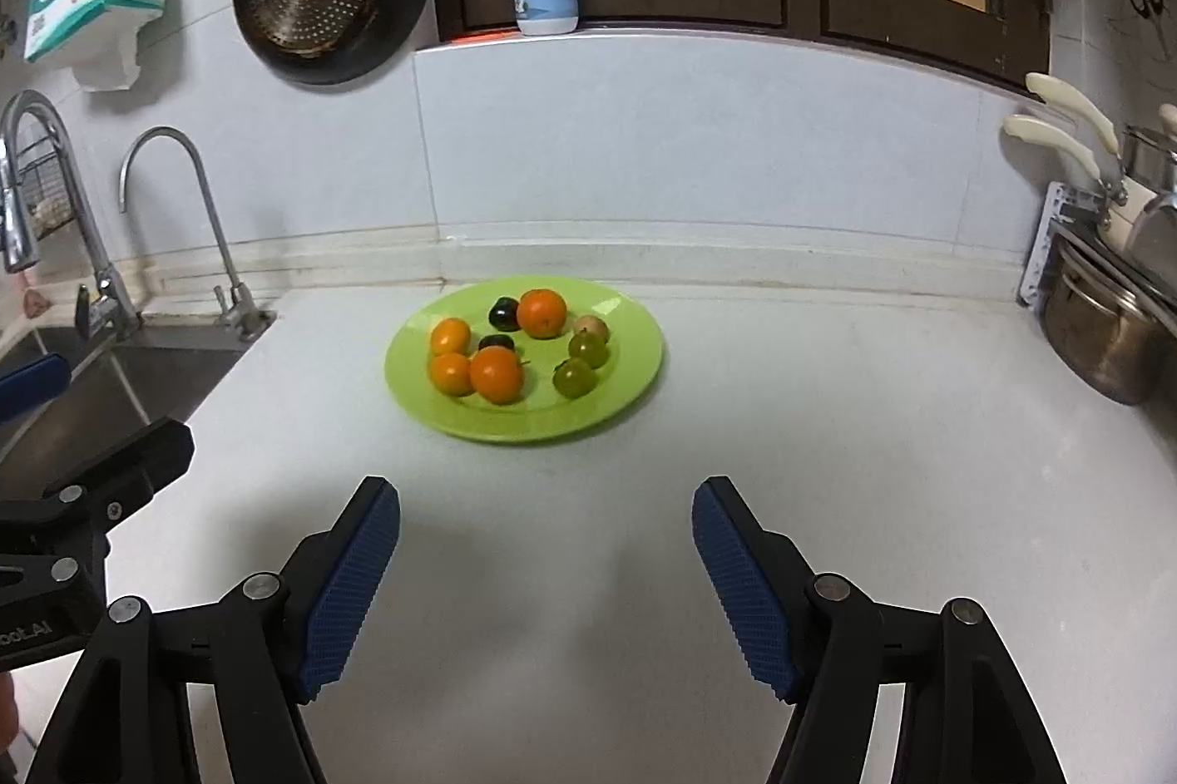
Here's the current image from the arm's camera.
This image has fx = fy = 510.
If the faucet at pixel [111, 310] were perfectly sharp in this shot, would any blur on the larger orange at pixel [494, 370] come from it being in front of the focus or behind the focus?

in front of the focus

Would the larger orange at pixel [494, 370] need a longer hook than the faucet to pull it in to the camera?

no

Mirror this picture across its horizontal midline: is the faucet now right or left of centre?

left

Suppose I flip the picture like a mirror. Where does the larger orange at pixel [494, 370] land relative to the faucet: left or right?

left

